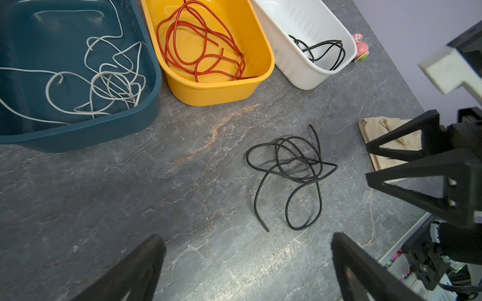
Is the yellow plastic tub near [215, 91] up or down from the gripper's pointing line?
up
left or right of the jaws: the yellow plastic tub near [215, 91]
left
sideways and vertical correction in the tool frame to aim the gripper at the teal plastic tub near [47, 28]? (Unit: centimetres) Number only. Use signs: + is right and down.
(-26.3, -12.0)
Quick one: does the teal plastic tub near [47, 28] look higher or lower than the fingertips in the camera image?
higher
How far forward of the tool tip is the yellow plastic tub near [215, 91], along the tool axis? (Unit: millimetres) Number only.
170
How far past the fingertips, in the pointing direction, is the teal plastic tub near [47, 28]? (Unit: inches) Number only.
8.4
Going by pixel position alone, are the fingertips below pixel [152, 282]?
no
